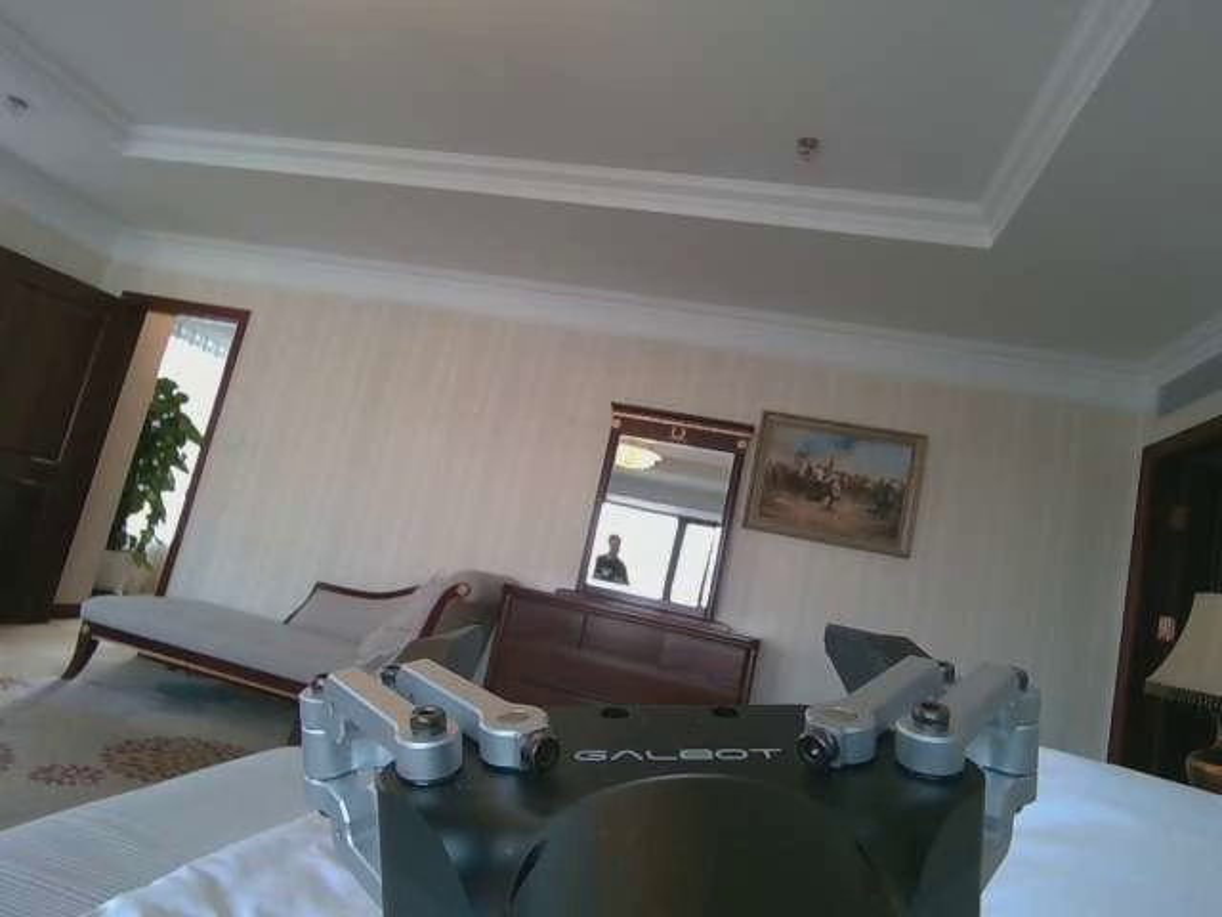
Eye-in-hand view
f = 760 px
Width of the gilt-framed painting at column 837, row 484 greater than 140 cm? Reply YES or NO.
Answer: NO
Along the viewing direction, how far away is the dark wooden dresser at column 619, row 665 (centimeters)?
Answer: That's 320.4 cm.
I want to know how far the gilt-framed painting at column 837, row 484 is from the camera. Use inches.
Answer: Its depth is about 143.0 in.
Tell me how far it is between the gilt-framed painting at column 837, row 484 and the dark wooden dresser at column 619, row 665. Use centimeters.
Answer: 137.0 cm or so.
